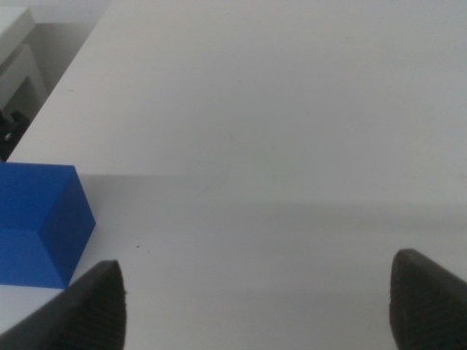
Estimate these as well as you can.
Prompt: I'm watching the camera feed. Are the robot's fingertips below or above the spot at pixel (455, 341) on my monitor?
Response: The robot's fingertips appear above the spot at pixel (455, 341) in the frame.

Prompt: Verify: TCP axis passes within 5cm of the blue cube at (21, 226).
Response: no

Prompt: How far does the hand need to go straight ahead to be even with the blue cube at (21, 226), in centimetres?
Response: The approach-axis offset between the TCP and the blue cube at (21, 226) is 8.9cm.

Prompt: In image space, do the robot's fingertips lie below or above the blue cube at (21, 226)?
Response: The robot's fingertips appear below the blue cube at (21, 226) in the image.

